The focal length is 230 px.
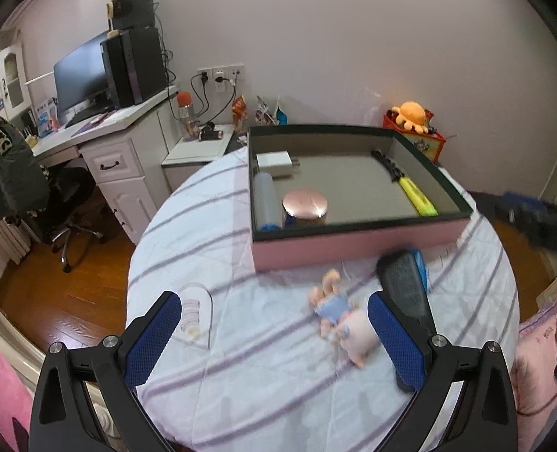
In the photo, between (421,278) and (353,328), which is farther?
(421,278)

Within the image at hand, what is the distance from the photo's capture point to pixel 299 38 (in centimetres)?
80.9

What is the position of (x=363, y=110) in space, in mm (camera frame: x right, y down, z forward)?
(450, -611, 1027)

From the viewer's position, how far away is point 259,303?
20.3 centimetres

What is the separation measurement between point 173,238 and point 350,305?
21.0 centimetres

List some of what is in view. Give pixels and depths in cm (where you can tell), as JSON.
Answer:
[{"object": "round desk", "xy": [212, 250], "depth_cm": 24.3}, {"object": "white charger", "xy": [274, 162], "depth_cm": 32.3}, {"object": "round rose-gold tin", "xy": [305, 206], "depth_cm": 21.7}, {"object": "black remote", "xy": [405, 286], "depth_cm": 19.5}, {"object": "yellow highlighter", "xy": [418, 197], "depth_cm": 28.9}, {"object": "blue cap", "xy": [269, 228]}]

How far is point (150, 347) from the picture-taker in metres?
0.071

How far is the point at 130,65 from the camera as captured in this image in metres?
0.601

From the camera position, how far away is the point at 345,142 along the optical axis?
1.236 feet

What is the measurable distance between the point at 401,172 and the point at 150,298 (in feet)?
1.316

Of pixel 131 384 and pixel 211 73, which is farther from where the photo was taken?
pixel 211 73

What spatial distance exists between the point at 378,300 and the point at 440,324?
0.522 feet

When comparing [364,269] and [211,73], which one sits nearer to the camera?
[364,269]

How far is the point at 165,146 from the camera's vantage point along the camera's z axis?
946 millimetres

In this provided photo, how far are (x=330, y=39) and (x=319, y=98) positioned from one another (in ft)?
1.127

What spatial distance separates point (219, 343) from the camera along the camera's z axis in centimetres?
17.3

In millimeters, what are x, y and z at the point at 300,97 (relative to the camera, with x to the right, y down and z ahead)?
(119, -672, 1046)

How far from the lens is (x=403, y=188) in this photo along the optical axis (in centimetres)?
32.0
